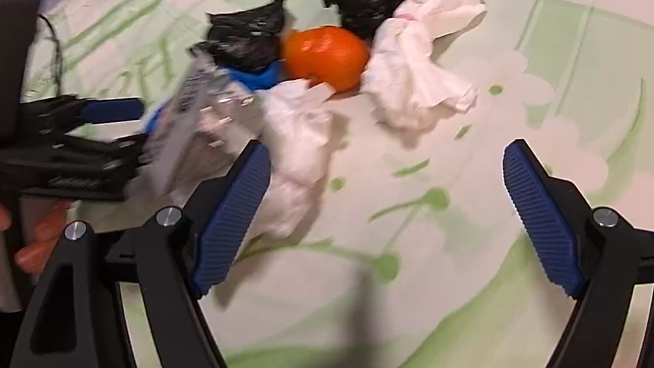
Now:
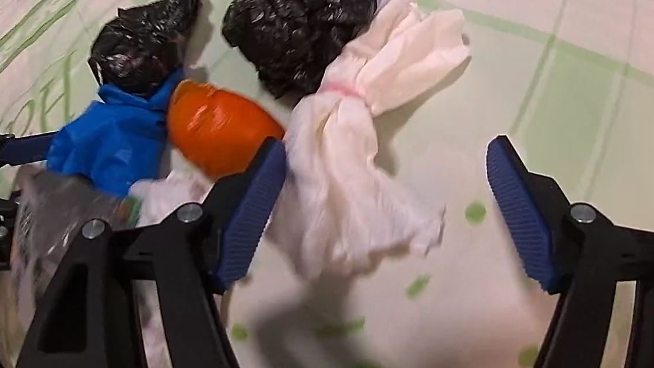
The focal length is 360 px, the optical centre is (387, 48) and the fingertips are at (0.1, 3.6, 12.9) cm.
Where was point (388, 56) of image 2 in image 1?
[434, 3]
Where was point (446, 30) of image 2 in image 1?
out of view
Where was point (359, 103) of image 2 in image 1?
[419, 23]
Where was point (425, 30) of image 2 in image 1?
out of view
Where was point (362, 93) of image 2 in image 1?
[420, 19]
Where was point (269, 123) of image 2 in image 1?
[360, 44]
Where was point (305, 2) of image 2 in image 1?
out of view
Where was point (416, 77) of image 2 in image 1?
[452, 17]
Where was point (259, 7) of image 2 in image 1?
out of view
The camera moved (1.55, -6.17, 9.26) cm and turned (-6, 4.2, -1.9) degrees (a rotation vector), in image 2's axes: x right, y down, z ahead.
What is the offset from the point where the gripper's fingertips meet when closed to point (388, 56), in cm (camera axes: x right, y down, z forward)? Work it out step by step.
In image 1: (434, 3)
Lens distortion: small
Corrected for the turn = (434, 3) rotated by (6, -4.2, 1.9) degrees = (410, -34)
Shift in y = -34 − 56 = -90 px
Pixels from centre = -34 − 48 = -82 px
Depth = (focal length × move down − pixels from centre × move ahead) / shift = (360 × (-6.17) − (-82) × 9.26) / (-90) = (-2221.2 − (-759.32)) / (-90) = -1461.88 / (-90) = 16.2 cm
Right of the camera = (x − centre x) × depth / focal length = (388 − 387) × 16.2 / 360 = 0.0 cm
Down from the camera = (y − centre y) × depth / focal length = (56 − 48) × 16.2 / 360 = 0.4 cm
From the fingertips = (right, down, depth) − fingertips = (0.0, 0.4, 16.2) − (0.1, 3.6, 12.9) = (-0.1, -3.2, 3.3) cm
Between the fingers? no
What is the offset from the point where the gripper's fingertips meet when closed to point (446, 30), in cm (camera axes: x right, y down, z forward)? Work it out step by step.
In image 1: out of view, so can't triangulate
Estimated depth ≈ 18.5 cm
Right of the camera = (x − centre x) × depth / focal length = (446 − 387) × 18.5 / 360 = 3.0 cm
Down from the camera = (y − centre y) × depth / focal length = (30 − 48) × 18.5 / 360 = -0.9 cm
From the fingertips = (right, down, depth) − fingertips = (3.0, -0.9, 18.5) − (0.1, 3.6, 12.9) = (2.9, -4.5, 5.6) cm
Between the fingers? no
